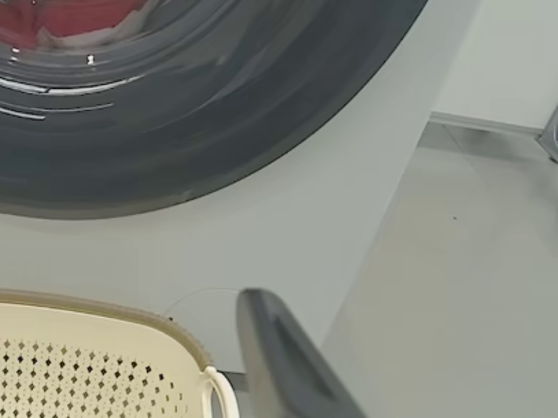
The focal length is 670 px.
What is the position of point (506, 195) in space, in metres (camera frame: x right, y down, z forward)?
(0.326, -0.021, 1.113)

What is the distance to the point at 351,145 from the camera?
484 millimetres

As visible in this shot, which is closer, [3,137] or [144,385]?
[3,137]

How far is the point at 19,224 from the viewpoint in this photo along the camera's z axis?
1.533 ft

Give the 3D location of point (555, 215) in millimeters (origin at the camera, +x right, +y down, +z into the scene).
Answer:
(389, 9, 1106)

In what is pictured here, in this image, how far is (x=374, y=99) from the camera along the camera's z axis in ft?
1.518

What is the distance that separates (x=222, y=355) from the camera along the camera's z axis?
1.954ft

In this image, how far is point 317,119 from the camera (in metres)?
0.435

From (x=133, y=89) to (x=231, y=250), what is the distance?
15.3cm

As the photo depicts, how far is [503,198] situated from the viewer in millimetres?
1103

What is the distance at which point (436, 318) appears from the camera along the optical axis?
82.4 cm

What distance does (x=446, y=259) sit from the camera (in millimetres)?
930

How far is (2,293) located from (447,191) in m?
0.757

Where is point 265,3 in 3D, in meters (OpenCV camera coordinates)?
(-0.008, -0.124, 0.418)

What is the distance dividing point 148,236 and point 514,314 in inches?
20.93

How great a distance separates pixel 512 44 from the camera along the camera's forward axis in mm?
1107

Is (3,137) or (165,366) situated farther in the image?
(165,366)

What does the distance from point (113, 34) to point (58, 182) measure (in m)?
0.107

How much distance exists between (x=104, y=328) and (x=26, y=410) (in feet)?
0.330

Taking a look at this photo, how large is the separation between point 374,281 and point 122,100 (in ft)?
1.611
